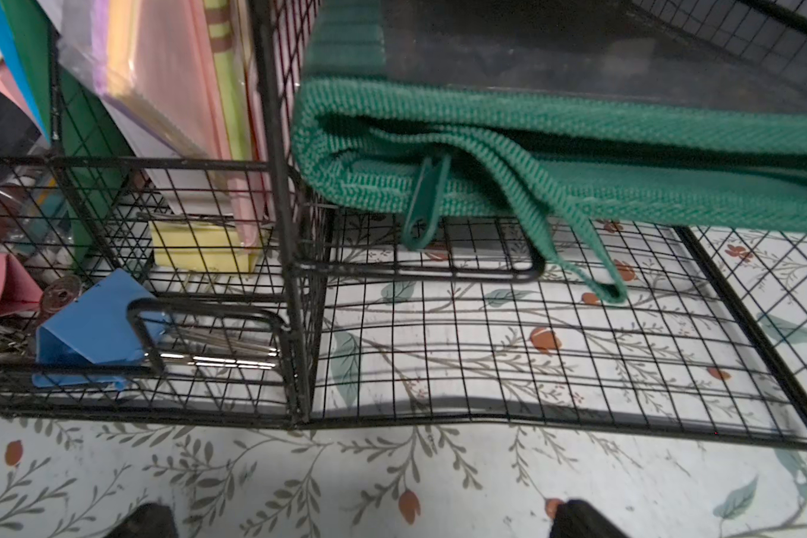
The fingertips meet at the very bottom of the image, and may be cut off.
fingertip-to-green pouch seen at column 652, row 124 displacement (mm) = right 68 / up 79 / forward 37
